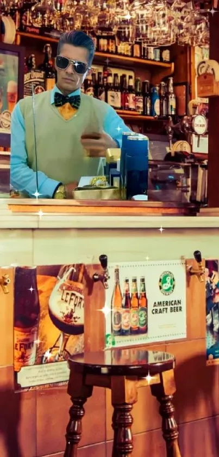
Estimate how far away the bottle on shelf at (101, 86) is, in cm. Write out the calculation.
Edge pixels: (101, 72), (101, 100)
True size ≈ 21.3 cm
Apparent size = 100 − 72 = 28 px
Focal length ≈ 750 px
Depth = focal length × true size ÷ apparent size = 750 × 21.3 ÷ 28 = 570.5 cm
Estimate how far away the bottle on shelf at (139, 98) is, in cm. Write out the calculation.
Edge pixels: (138, 78), (139, 113)
True size ≈ 27.4 cm
Apparent size = √((139 − 138)² + (113 − 78)²) = 35 px
Depth = focal length × true size ÷ apparent size = 750 × 27.4 ÷ 35 = 587.1 cm
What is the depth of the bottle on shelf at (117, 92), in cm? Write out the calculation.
Edge pixels: (114, 73), (119, 108)
True size ≈ 26.9 cm
Apparent size = √((119 − 114)² + (108 − 73)²) = 35 px
Depth = focal length × true size ÷ apparent size = 750 × 26.9 ÷ 35 = 576.4 cm
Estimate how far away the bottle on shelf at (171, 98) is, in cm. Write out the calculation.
Edge pixels: (171, 77), (171, 115)
True size ≈ 31.4 cm
Apparent size = 115 − 77 = 38 px
Depth = focal length × true size ÷ apparent size = 750 × 31.4 ÷ 38 = 619.7 cm
